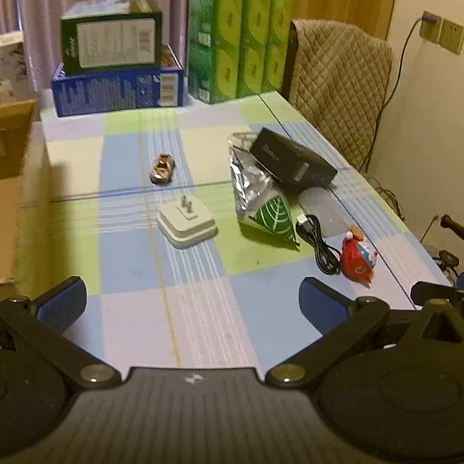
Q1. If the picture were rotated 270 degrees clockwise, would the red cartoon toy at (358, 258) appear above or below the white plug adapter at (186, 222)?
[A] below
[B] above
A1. B

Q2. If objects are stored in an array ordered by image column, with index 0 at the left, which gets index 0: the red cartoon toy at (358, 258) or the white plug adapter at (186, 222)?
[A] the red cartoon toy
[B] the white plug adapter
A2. B

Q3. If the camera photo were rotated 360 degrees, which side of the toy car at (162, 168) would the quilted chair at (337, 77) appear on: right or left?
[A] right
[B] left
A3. A

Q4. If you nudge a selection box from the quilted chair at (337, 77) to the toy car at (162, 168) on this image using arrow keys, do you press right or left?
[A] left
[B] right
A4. A

